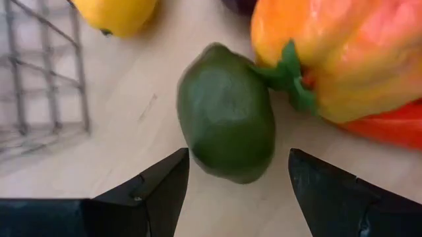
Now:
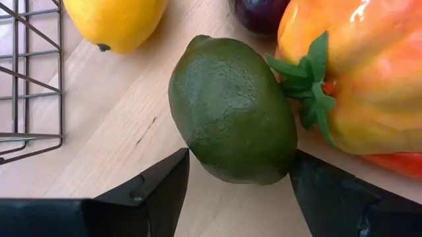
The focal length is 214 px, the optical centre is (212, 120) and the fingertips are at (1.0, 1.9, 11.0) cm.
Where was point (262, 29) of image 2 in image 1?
[245, 12]
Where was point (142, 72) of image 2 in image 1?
[141, 54]
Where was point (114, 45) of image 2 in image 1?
[115, 30]
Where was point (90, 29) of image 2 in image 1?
[94, 15]
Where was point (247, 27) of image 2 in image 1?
[234, 11]
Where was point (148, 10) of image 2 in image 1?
out of view
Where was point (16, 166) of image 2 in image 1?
[48, 153]
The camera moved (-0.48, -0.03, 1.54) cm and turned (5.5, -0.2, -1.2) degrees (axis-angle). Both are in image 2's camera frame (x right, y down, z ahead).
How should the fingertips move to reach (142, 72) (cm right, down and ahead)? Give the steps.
In image 1: (141, 54)
Lens distortion: small
Without the rotation = (141, 54) rotated by (-5.5, 0.2, 1.2) degrees = (145, 75)
Parallax in x = 145 − 142 = 3 px, too small to triangulate
Estimated depth ≈ 13.4 cm
Right of the camera = (x − centre x) × depth ÷ focal length = (142 − 212) × 13.4 ÷ 214 = -4.4 cm
Down from the camera = (y − centre y) × depth ÷ focal length = (72 − 120) × 13.4 ÷ 214 = -3.0 cm
Offset = (right, down, depth) − fingertips = (-4.4, -3.0, 13.4) − (1.0, 1.9, 11.0) = (-5.4, -4.9, 2.4) cm
Would closing now pinch that exact spot? no
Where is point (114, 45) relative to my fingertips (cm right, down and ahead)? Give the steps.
In image 1: (115, 30)
Lens distortion: small
Without the rotation = (115, 30) rotated by (-5.5, 0.2, 1.2) degrees = (121, 52)
Parallax in x = 121 − 114 = 7 px, too small to triangulate
Estimated depth ≈ 10.9 cm
Right of the camera = (x − centre x) × depth ÷ focal length = (114 − 212) × 10.9 ÷ 214 = -5.0 cm
Down from the camera = (y − centre y) × depth ÷ focal length = (45 − 120) × 10.9 ÷ 214 = -3.8 cm
Offset = (right, down, depth) − fingertips = (-5.0, -3.8, 10.9) − (1.0, 1.9, 11.0) = (-6.0, -5.7, -0.1) cm
Would closing now pinch that exact spot? no
